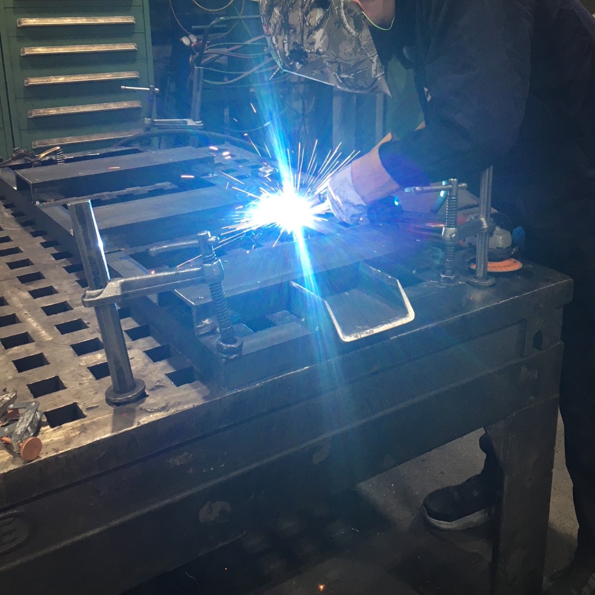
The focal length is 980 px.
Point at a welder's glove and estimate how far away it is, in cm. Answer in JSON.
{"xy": [345, 198], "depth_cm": 188.3}
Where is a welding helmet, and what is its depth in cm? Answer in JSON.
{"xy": [328, 13], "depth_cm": 188.2}
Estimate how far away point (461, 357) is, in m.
1.62
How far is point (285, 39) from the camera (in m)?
1.98
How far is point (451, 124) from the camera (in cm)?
167.8
